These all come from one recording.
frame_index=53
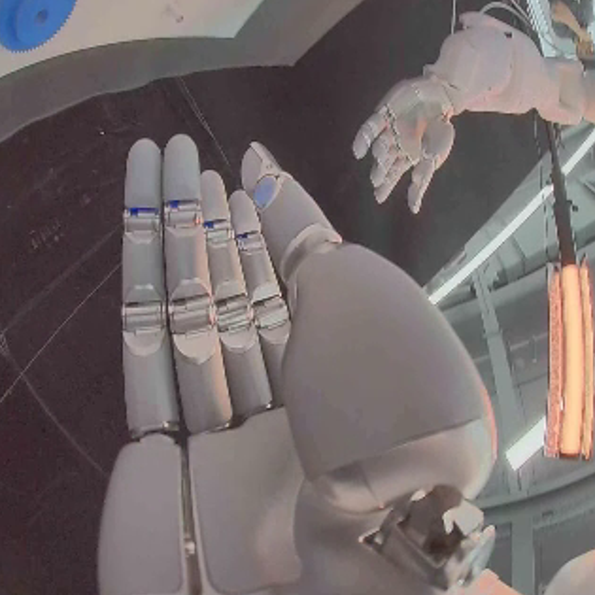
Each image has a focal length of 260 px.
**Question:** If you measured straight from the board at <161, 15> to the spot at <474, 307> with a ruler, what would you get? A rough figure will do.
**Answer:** 318 cm.

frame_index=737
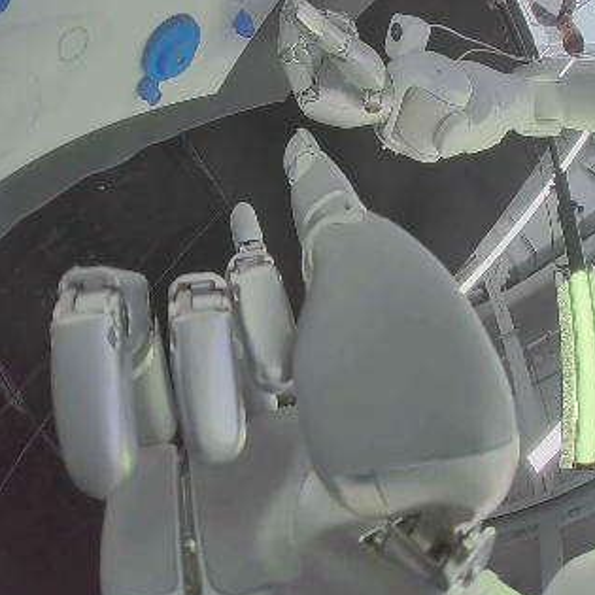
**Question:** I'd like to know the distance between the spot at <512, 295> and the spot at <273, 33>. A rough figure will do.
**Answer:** 323 cm.

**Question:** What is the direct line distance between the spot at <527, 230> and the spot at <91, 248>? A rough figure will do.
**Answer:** 367 cm.

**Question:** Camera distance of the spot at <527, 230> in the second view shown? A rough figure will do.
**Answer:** 216 cm.

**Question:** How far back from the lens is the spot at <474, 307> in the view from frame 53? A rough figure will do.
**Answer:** 247 cm.

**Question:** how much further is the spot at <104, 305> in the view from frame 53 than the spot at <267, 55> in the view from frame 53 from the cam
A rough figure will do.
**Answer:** 12 cm.

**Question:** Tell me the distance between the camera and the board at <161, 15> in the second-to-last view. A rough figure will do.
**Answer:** 17 cm.

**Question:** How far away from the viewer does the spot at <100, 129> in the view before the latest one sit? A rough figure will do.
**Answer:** 54 cm.

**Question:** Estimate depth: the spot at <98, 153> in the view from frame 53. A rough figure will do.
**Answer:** 55 cm.

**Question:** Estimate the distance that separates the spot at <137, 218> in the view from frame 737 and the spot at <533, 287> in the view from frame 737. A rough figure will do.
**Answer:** 350 cm.

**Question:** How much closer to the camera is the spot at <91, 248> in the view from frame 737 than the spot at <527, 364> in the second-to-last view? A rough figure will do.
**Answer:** 141 cm.

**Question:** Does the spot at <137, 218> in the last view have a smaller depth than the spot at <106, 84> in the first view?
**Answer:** Nope.

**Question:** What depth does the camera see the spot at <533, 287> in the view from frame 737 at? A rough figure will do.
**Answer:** 213 cm.

